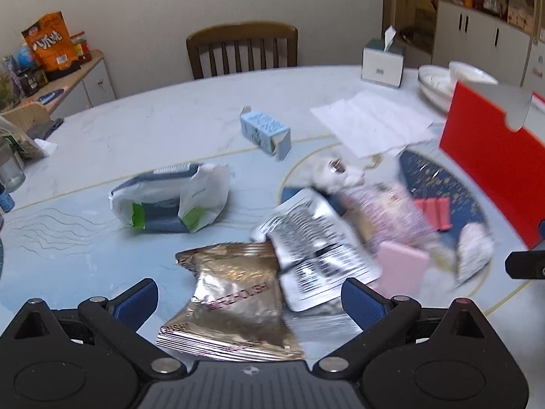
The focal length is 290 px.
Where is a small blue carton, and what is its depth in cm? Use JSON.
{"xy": [265, 130], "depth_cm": 33.9}
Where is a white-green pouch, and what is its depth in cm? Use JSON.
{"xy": [173, 199], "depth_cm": 24.3}
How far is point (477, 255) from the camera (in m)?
0.194
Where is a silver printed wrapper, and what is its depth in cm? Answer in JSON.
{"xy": [318, 252], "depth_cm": 20.2}
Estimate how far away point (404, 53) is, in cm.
45.8
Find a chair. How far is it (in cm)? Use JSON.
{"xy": [242, 31], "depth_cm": 99.3}
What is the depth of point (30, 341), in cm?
5.6
